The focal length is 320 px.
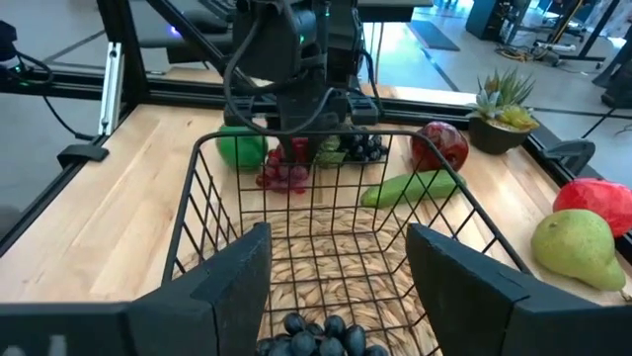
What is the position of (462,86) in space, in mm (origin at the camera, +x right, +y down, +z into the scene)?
(1405, -876, 3036)

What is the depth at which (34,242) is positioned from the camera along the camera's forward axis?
13.33 inches

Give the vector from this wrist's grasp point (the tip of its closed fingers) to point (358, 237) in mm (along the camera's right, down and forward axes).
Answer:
(42, 50, 268)

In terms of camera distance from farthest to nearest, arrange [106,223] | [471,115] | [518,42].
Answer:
[518,42], [471,115], [106,223]

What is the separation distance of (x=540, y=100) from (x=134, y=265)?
3589mm

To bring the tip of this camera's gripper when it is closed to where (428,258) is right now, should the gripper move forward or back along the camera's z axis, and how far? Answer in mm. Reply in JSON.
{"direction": "back", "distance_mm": 18}

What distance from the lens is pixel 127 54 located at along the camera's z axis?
52.5 cm

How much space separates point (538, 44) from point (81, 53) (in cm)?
514.9

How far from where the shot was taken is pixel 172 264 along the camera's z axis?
17.8 cm

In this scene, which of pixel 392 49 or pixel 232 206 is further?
pixel 392 49

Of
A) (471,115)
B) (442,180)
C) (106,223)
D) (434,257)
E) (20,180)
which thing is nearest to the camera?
(434,257)

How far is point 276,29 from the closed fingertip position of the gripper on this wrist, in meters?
0.211

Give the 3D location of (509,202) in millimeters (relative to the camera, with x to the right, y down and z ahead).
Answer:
(286, 34, 470)

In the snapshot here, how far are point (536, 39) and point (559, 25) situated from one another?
10.48 inches

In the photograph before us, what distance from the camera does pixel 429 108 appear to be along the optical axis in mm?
650

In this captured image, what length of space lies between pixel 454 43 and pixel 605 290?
451.4cm

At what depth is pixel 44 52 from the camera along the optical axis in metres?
2.445

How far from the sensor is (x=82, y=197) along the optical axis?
0.395 meters

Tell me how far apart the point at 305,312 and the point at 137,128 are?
0.411 meters

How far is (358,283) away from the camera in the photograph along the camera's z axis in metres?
0.330

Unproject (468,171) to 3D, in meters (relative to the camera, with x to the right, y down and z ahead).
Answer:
(0.250, -0.012, 0.521)

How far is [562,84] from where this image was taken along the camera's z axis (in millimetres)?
3364

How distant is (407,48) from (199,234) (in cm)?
391.3

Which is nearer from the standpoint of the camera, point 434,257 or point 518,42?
point 434,257

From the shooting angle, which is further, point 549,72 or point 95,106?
point 549,72

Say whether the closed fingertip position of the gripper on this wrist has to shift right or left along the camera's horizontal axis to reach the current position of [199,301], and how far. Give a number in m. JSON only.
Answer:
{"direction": "left", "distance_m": 0.031}

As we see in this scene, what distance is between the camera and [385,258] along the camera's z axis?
35.7 cm
